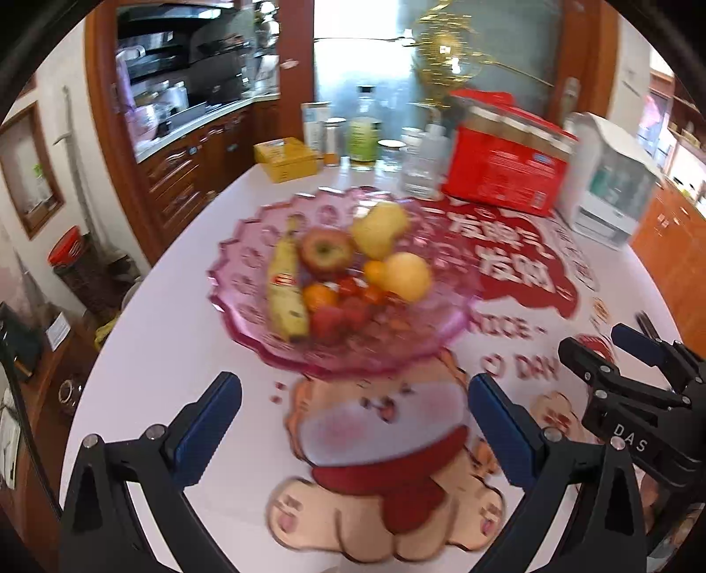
For the log: distance between point (327, 465) and point (491, 297), in inches? Round it. Tell me briefly.
About 11 inches.

From this vantage point, how far off is point (327, 465), in inches? Round it. Tell me briefly.
Looks like 8 inches.

Give me the range from the camera to point (491, 297). I need it in inches. Round it. Answer in a sentence.
Point (491, 297) sits about 13 inches away.

Find the distance between point (511, 341) and the camera. I need it in inches. Round it. Answer in a sentence.
Its depth is about 11 inches.

What's the depth to point (194, 180), in inches? Round it. Answer in a sentence.
The camera is 48 inches from point (194, 180).

Give me the depth of point (512, 201). I need it in inches. Round it. Answer in a sentence.
The depth is 18 inches.

